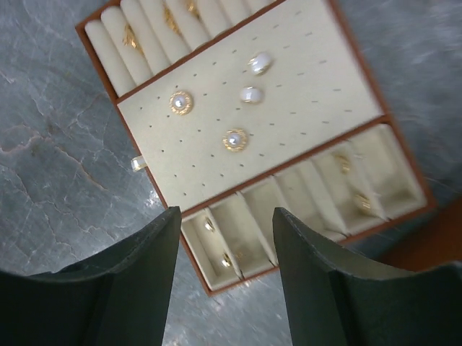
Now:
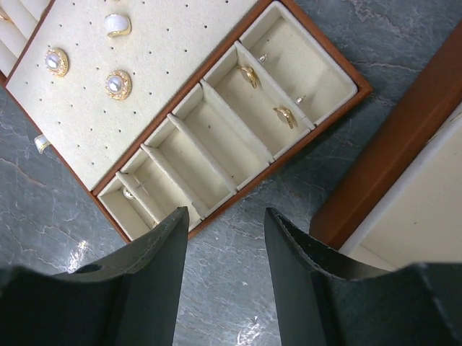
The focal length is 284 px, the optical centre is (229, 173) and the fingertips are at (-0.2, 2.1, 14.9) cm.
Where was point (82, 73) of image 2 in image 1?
[201, 119]
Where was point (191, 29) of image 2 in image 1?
[313, 120]
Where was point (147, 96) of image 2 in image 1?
[257, 156]
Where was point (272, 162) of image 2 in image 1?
[348, 236]
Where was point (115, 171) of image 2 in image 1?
[204, 206]
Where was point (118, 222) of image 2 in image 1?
[191, 247]
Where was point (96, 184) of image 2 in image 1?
[181, 212]
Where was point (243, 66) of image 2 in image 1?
[342, 158]
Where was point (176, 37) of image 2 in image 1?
[298, 121]
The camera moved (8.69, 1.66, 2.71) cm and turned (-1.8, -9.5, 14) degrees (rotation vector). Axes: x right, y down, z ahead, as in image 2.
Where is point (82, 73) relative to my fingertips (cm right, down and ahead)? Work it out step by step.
Same point in image 1: (201, 119)
Lens distortion: small
With the camera's turn undone = (201, 119) rotated by (1.8, 9.5, -14) degrees = (234, 113)
Shift in x = 234 - 82 = 152 px
Pixels from centre = 234 - 229 = 5 px
Depth = (focal length * move right - pixels from centre * move ahead) / shift = (284 * 8.69 - 5 * 2.71) / 152 = (2467.96 - 13.55) / 152 = 2454.41 / 152 = 16.1 cm
Right of the camera = (x - centre x) * depth / focal length = (82 - 229) * 16.1 / 284 = -8.3 cm
Down from the camera = (y - centre y) * depth / focal length = (73 - 173) * 16.1 / 284 = -5.7 cm
Offset = (right, down, depth) - fingertips = (-8.3, -5.7, 16.1) - (-0.2, 2.1, 14.9) = (-8.1, -7.8, 1.2) cm
Between the fingers? no
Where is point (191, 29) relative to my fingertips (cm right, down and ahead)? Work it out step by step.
Same point in image 1: (313, 120)
Lens distortion: small
With the camera's turn undone = (313, 120) rotated by (1.8, 9.5, -14) degrees = (350, 81)
Shift in x = 350 - 191 = 159 px
Pixels from centre = 350 - 229 = 121 px
Depth = (focal length * move right - pixels from centre * move ahead) / shift = (284 * 8.69 - 121 * 2.71) / 159 = (2467.96 - 327.91) / 159 = 2140.05 / 159 = 13.5 cm
Right of the camera = (x - centre x) * depth / focal length = (191 - 229) * 13.5 / 284 = -1.8 cm
Down from the camera = (y - centre y) * depth / focal length = (29 - 173) * 13.5 / 284 = -6.8 cm
Offset = (right, down, depth) - fingertips = (-1.8, -6.8, 13.5) - (-0.2, 2.1, 14.9) = (-1.6, -8.9, -1.4) cm
Between the fingers? no
